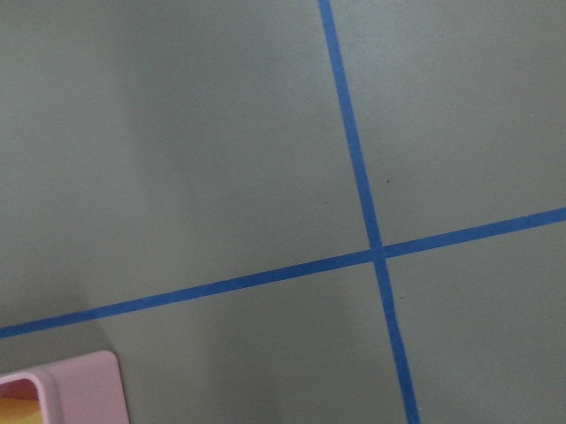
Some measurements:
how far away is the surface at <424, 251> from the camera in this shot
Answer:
13.2 inches
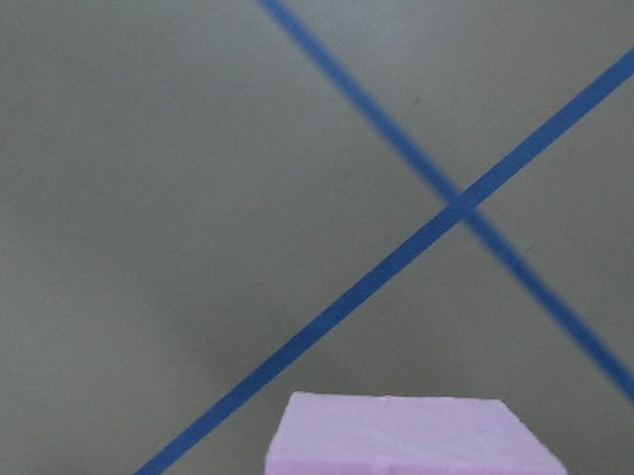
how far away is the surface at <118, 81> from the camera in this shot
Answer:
14.0 inches
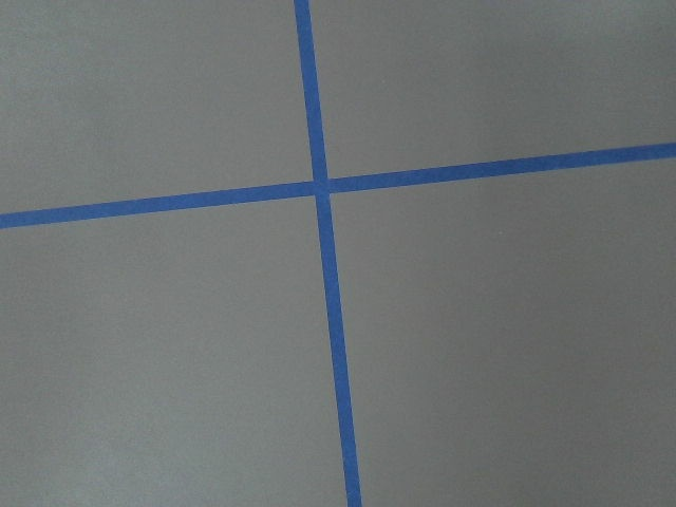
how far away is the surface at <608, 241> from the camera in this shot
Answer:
12.9 inches
